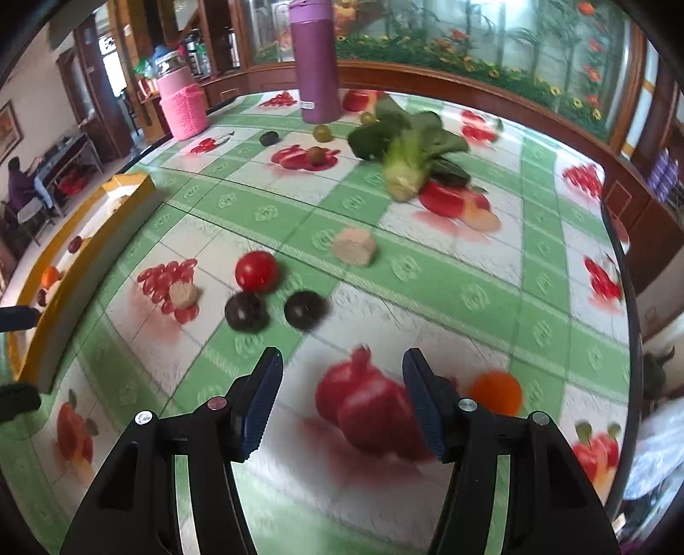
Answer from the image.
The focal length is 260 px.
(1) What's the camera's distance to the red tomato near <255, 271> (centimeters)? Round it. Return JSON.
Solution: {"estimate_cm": 17}
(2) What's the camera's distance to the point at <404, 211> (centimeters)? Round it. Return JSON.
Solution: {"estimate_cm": 23}
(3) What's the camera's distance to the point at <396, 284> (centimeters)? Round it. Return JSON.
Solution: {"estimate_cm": 19}
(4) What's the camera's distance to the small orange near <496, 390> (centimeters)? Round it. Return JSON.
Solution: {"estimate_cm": 12}
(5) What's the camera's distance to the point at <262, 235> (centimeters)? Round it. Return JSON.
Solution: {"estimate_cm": 22}
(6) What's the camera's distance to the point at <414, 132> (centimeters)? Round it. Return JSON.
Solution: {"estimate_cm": 22}
